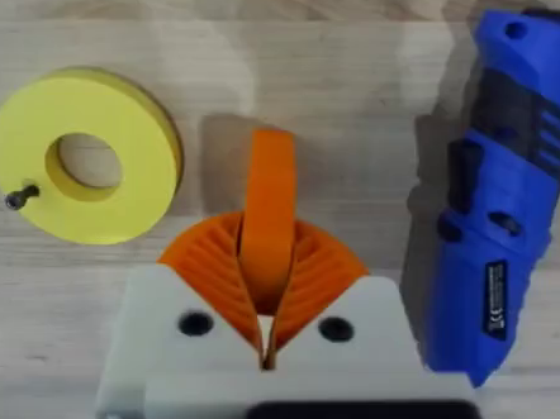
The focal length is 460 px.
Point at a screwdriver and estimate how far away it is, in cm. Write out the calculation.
Location: (501, 190)
Edge pixels: (449, 183), (556, 208)
Apparent span = √((556 - 449)² + (208 - 183)²) = 110 px
True span ≈ 4.9 cm
Distance from the camera = focal length × true span / apparent span = 460 × 4.9 / 110 = 20.5 cm
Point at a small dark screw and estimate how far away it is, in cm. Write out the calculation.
Location: (19, 200)
Edge pixels: (7, 206), (35, 185)
Apparent span = √((35 - 7)² + (206 - 185)²) = 35 px
True span ≈ 1.6 cm
Distance from the camera = focal length × true span / apparent span = 460 × 1.6 / 35 = 21.0 cm
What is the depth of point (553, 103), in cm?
18.9
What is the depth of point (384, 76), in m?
0.220
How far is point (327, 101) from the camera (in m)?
0.226
